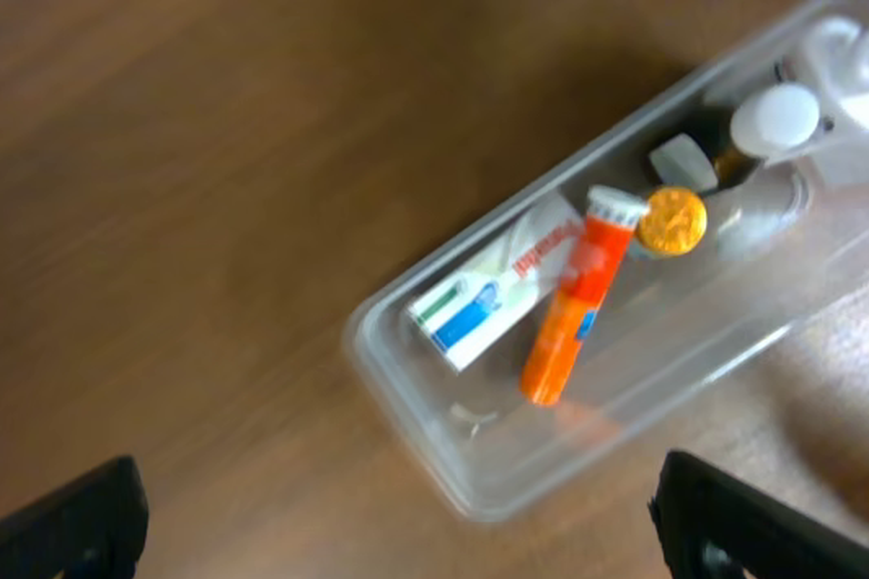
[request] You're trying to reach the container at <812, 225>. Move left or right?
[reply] right
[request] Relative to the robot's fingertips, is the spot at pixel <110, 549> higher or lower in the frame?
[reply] lower
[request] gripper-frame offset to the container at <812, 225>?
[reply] right 27.9 cm, then down 4.3 cm, then forward 27.3 cm
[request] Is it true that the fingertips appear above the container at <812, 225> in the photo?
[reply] no
